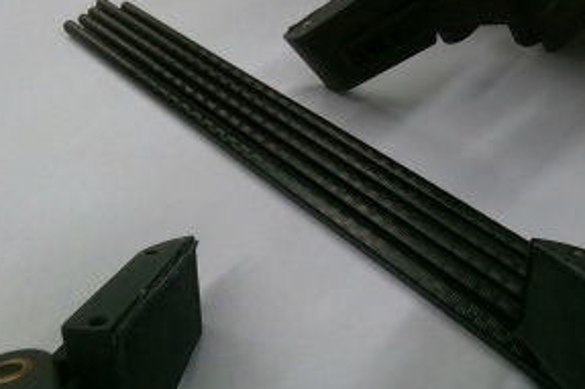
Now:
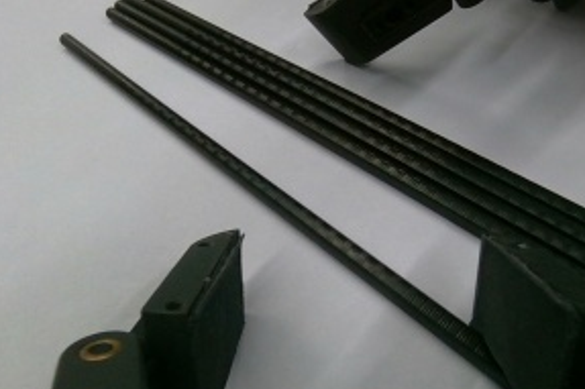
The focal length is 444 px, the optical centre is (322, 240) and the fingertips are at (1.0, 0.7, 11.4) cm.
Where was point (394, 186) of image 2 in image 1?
[364, 227]
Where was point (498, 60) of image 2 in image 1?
[483, 95]
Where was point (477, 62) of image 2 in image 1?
[462, 96]
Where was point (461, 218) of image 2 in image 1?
[431, 266]
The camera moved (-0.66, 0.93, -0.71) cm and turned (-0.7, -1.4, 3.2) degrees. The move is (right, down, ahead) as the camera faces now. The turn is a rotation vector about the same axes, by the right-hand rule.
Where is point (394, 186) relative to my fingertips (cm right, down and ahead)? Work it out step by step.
Match in image 1: (364, 227)
Lens distortion: small
Without the rotation = (364, 227) rotated by (0.7, 1.4, -3.2) degrees = (374, 219)
Parallax in y = 219 - 186 = 33 px
Pixels from centre = 219 - 240 = -21 px
Depth = (focal length * move down - pixels from centre * move ahead) / parallax = (444 * 0.93 - (-21) * (-0.71)) / 33 = (412.92 - 14.91) / 33 = 398.01 / 33 = 12.1 cm
Right of the camera = (x - centre x) * depth / focal length = (394 - 322) * 12.1 / 444 = 2.0 cm
Down from the camera = (y - centre y) * depth / focal length = (186 - 240) * 12.1 / 444 = -1.5 cm
From the fingertips = (right, down, depth) - fingertips = (2.0, -1.5, 12.1) - (1.0, 0.7, 11.4) = (1.0, -2.2, 0.7) cm
Would closing now pinch that exact spot? no
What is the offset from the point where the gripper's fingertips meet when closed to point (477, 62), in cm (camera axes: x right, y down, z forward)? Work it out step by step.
Match in image 1: (462, 96)
Lens distortion: small
Without the rotation = (462, 96) rotated by (0.7, 1.4, -3.2) degrees = (466, 81)
Parallax in y = 81 - 62 = 19 px
Pixels from centre = 81 - 240 = -159 px
Depth = (focal length * move down - pixels from centre * move ahead) / parallax = (444 * 0.93 - (-159) * (-0.71)) / 19 = (412.92 - 112.89) / 19 = 300.03 / 19 = 15.8 cm
Right of the camera = (x - centre x) * depth / focal length = (477 - 322) * 15.8 / 444 = 5.5 cm
Down from the camera = (y - centre y) * depth / focal length = (62 - 240) * 15.8 / 444 = -6.3 cm
From the fingertips = (right, down, depth) - fingertips = (5.5, -6.3, 15.8) - (1.0, 0.7, 11.4) = (4.5, -7.0, 4.4) cm
Would closing now pinch that exact spot? no
